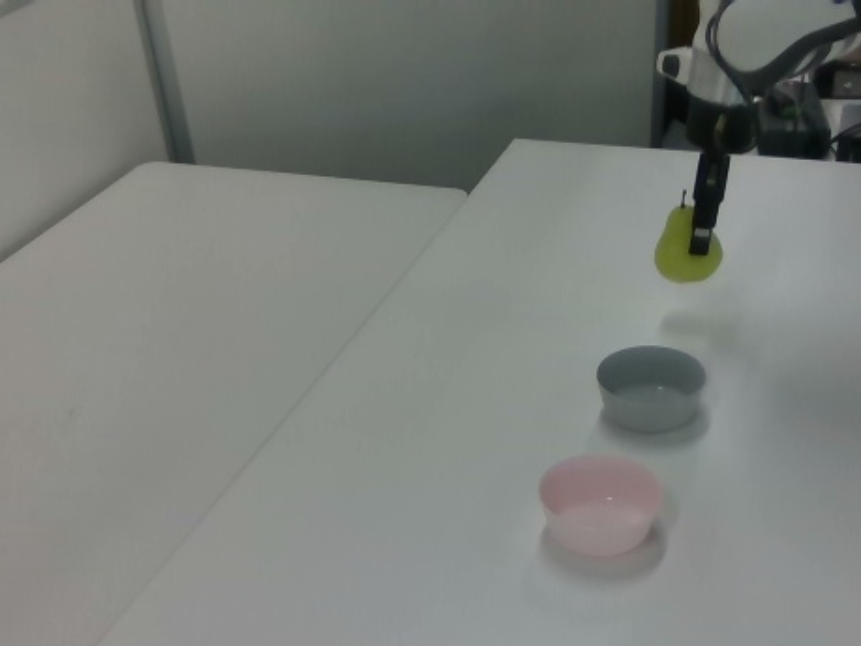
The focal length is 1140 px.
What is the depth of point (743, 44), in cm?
106.7
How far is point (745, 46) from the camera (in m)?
1.067
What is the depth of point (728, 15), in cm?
107.2
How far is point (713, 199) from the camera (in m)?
1.257
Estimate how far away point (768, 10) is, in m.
1.046
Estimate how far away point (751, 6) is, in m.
1.055
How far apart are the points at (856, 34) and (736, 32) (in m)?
0.109
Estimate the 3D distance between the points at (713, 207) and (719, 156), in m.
0.055
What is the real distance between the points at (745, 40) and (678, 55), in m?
0.196
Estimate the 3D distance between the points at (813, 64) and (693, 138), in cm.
18.4
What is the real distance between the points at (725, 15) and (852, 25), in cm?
12.2
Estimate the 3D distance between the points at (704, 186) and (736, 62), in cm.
18.5
